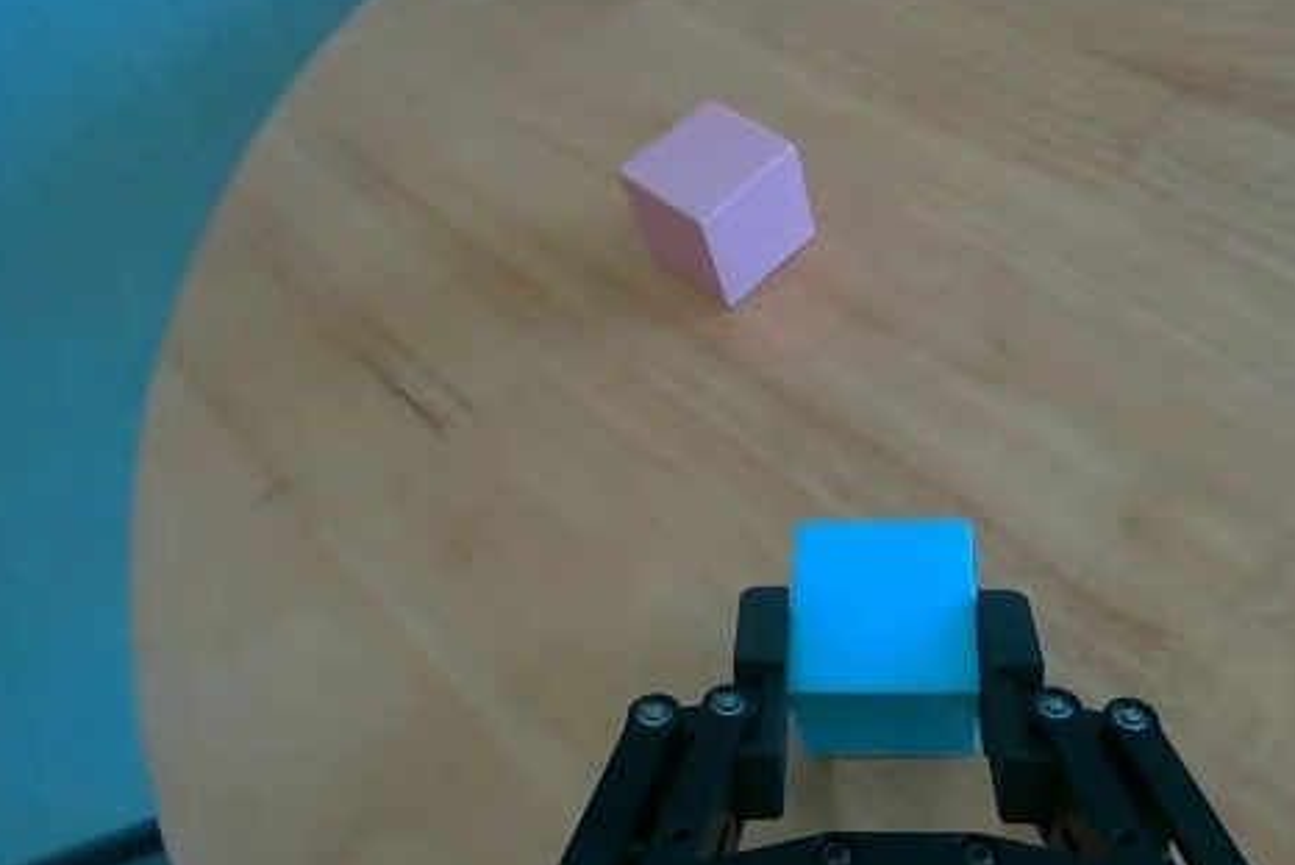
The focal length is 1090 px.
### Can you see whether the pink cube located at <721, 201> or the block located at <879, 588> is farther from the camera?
Of the pink cube located at <721, 201> and the block located at <879, 588>, the more distant from the viewpoint is the pink cube.

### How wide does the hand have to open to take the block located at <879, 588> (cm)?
The physical width of the block located at <879, 588> comes out to 2.8 cm.

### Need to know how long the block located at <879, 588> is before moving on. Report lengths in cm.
Judging from the image, the block located at <879, 588> is about 3.9 cm long.

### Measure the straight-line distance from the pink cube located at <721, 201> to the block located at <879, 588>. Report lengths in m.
The estimated distance from the block located at <879, 588> to the pink cube located at <721, 201> is 0.103 m.

